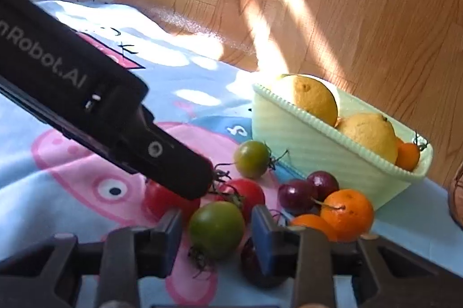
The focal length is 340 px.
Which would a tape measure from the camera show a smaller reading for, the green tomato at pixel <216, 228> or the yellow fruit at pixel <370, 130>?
the green tomato
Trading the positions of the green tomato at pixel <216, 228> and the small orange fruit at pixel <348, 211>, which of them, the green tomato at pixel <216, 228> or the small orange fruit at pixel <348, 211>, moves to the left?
the small orange fruit
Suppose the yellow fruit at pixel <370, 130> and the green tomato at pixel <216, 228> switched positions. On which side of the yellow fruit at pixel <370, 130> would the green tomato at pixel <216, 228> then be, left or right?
right
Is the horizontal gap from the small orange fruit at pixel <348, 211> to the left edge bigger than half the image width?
yes
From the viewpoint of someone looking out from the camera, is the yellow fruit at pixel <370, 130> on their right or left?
right
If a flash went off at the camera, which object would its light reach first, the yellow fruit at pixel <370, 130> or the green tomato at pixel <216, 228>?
the green tomato
